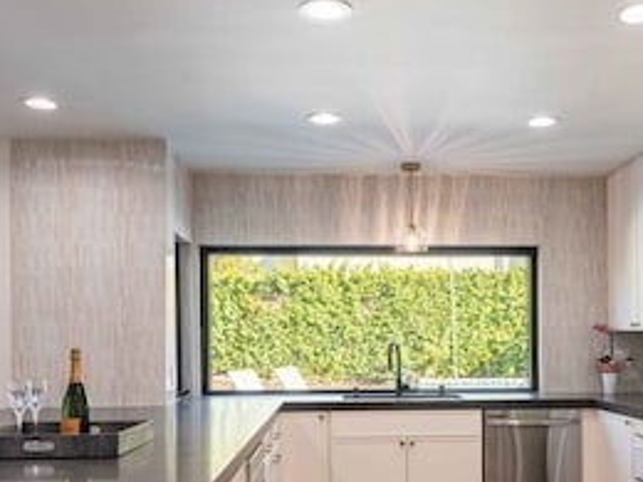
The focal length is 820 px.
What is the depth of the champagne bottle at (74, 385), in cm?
253.9
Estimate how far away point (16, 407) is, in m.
2.514
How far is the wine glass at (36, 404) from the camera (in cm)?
253.7
